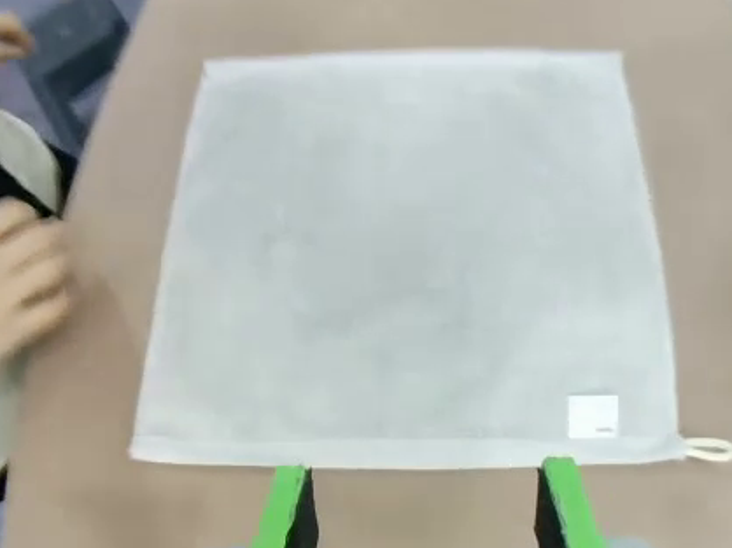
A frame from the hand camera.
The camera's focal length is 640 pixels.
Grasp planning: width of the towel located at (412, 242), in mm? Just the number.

359

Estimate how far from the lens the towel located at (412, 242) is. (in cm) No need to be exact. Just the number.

44

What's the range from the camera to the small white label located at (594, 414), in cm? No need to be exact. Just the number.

39

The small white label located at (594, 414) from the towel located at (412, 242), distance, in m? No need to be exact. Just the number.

0.17

